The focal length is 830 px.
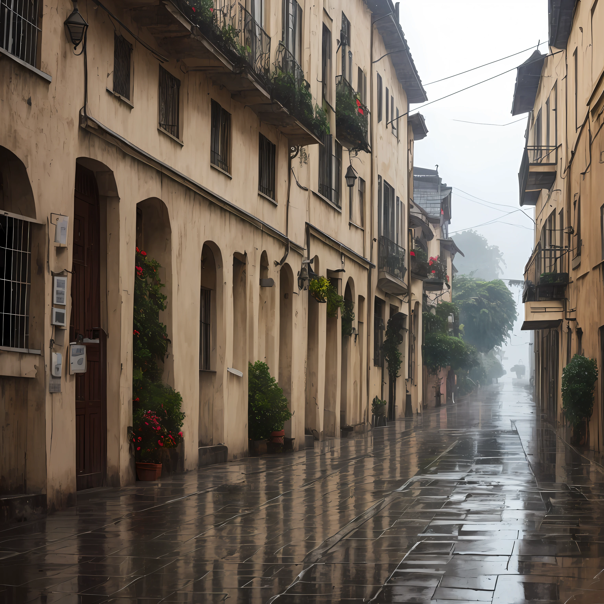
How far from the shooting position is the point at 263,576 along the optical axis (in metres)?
6.46

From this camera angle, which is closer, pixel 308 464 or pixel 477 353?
pixel 308 464

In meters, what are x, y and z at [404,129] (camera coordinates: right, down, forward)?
(4.15, -7.01, 33.81)

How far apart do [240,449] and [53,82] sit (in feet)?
27.8

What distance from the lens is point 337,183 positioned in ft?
77.7

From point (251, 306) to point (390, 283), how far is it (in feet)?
43.0

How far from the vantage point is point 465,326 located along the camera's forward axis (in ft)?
235

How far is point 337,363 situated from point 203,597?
56.8 ft

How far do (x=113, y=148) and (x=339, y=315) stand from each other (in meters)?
12.4

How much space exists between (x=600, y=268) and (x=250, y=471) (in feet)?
28.3

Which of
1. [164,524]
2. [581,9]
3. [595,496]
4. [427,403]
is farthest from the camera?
[427,403]

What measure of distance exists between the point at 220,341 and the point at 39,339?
6165 millimetres

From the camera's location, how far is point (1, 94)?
8828 mm

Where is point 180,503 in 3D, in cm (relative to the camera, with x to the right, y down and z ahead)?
(-148, 245, 1013)

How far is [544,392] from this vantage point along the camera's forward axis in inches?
1516

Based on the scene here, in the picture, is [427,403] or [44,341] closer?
[44,341]

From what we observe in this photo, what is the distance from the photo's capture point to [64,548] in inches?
293

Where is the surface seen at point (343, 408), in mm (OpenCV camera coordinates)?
(1243, 3168, 24781)

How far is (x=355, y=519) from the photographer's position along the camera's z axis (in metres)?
9.06

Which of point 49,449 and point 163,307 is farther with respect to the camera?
point 163,307

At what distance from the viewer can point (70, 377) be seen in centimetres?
995

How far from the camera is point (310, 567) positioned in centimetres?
676

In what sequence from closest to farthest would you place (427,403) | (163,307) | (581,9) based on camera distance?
(163,307), (581,9), (427,403)
